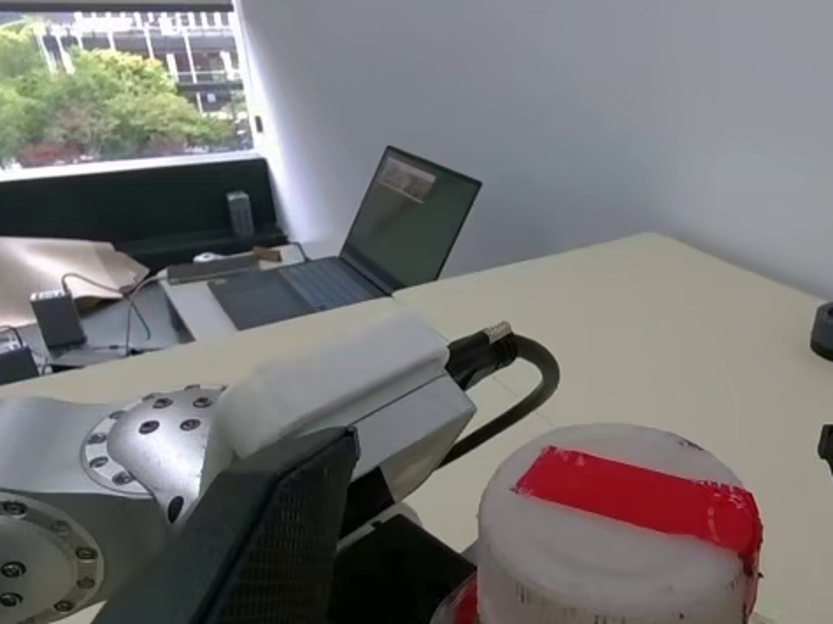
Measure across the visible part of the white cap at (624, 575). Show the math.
True size ≈ 3.3 cm
Opposite edges: (479, 575), (747, 575)
Size in the image = 747 - 479 = 268 px
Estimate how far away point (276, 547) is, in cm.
7.3
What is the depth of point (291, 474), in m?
0.079
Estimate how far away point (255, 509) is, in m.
0.072
